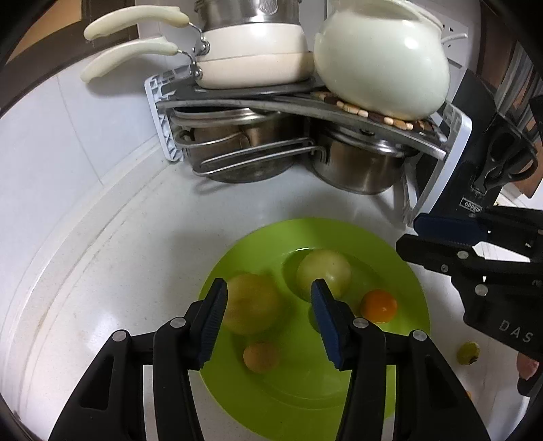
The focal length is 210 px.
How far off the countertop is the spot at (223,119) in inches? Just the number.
4.2
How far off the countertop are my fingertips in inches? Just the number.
2.7
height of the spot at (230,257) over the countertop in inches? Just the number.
0.8
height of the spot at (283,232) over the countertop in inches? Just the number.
0.7
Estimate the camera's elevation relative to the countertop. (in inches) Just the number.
7.6
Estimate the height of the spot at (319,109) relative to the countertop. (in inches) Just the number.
5.0
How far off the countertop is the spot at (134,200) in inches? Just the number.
0.0
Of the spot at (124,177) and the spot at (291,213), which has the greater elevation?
spot at (124,177)
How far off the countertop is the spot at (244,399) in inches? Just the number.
0.6
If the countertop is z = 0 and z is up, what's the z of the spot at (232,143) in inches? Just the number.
3.0
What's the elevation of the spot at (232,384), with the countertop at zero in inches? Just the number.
0.6
